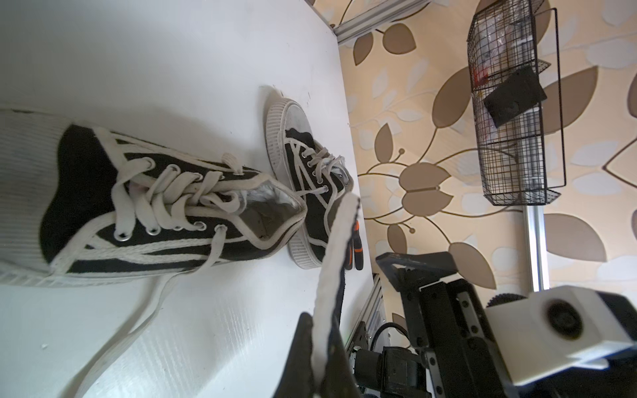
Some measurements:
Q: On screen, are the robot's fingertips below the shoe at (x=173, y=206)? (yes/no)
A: yes
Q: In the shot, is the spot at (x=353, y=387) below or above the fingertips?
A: below
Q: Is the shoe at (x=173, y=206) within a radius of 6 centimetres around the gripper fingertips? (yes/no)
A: no
